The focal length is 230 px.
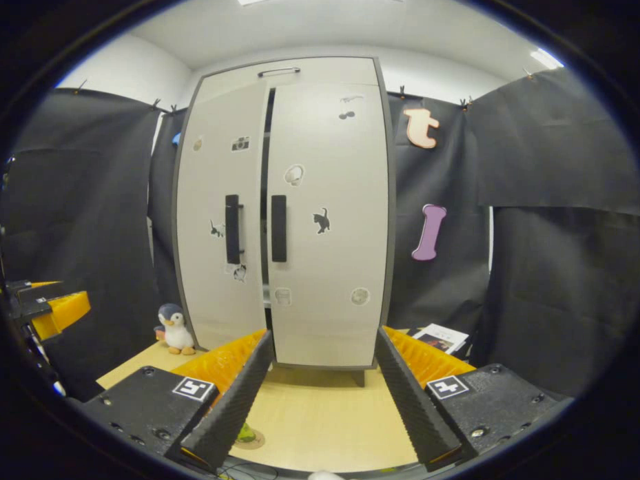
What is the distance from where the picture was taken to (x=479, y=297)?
88.1 cm

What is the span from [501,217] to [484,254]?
257 mm

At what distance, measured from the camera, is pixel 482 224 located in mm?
854

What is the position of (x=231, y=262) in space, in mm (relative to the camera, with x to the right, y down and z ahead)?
(-168, 47, 395)

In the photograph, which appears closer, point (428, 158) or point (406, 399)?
point (406, 399)

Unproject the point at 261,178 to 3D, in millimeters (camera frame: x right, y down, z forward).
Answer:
(-112, -136, 400)

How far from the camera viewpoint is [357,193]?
0.397 m

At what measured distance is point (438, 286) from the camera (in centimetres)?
93.2

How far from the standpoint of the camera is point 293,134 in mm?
385

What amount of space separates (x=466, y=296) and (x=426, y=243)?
0.399 m

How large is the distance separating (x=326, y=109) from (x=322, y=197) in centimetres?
21.7

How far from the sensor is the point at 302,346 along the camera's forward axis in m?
0.434

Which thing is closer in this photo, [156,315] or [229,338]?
[229,338]

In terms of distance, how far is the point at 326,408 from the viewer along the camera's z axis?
41.6cm

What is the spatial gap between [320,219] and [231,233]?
0.556 feet

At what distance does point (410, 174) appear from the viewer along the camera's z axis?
88.3 cm

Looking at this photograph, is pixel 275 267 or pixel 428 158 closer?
pixel 275 267
